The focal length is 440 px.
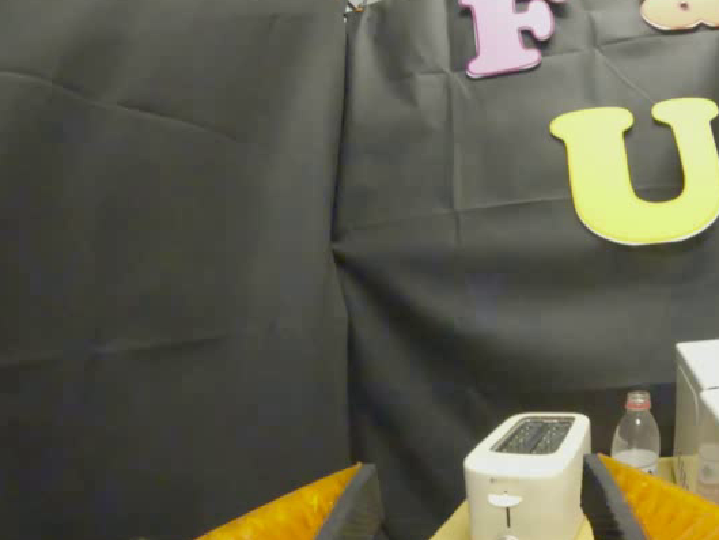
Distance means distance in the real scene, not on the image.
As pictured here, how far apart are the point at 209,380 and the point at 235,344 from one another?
87mm

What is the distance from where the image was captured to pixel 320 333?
890 millimetres

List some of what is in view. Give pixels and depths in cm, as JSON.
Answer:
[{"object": "bottle", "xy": [636, 435], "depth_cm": 44.1}, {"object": "white toaster", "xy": [528, 484], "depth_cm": 41.2}]

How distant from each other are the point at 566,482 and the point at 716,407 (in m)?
0.211

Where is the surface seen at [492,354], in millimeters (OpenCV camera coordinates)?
(249, 185, 787)

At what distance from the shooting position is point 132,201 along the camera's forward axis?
2.055 ft

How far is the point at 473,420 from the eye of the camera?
81.7cm

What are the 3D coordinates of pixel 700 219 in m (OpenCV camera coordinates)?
(0.603, -0.108, 0.599)

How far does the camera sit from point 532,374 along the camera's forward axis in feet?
2.441

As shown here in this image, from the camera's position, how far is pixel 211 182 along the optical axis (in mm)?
746

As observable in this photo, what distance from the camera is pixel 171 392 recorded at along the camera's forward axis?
627mm

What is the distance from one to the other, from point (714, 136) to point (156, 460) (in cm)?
119.4

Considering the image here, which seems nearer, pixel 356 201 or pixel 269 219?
pixel 269 219

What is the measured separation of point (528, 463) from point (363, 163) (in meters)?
0.796

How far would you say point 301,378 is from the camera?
828 mm

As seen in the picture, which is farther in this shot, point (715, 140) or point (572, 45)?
point (572, 45)

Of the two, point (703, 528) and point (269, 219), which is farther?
point (269, 219)

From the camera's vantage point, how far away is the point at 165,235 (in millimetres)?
668
